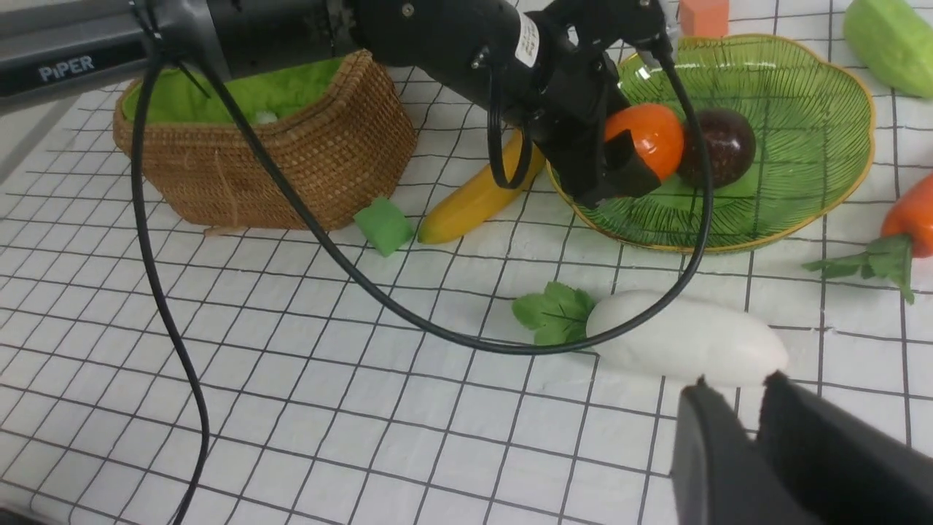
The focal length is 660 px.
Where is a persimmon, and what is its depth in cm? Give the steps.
Pixel: (648, 138)
Edges: (619, 112), (681, 156)
Apparent span = √((681 − 619)² + (156 − 112)²) = 76 px
Real span ≈ 5.5 cm
Distance from the camera = focal length × real span / apparent span = 660 × 5.5 / 76 = 47.8 cm
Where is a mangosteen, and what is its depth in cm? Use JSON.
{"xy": [717, 145], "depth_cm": 49.9}
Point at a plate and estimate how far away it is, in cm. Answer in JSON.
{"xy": [802, 211], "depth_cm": 49.8}
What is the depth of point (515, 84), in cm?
37.9
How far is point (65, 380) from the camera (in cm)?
63.0
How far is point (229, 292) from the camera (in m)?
0.64
